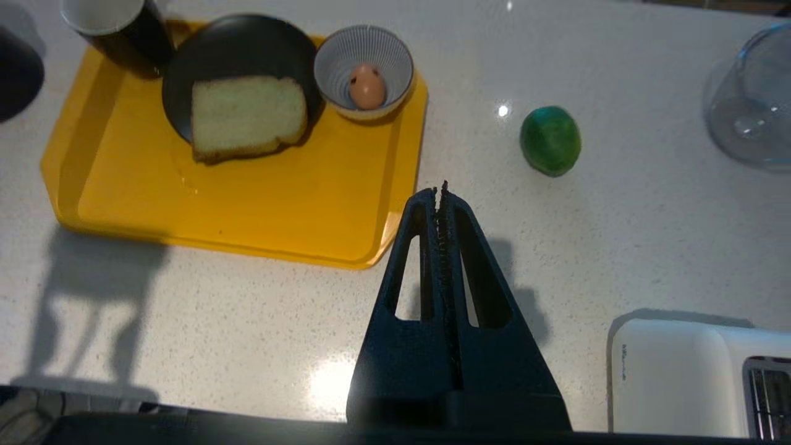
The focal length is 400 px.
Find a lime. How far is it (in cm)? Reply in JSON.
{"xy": [550, 140], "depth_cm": 44.3}
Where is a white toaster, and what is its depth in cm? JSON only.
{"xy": [698, 377], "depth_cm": 30.4}
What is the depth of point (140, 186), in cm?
47.6
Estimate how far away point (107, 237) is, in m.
0.460
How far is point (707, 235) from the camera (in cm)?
48.0
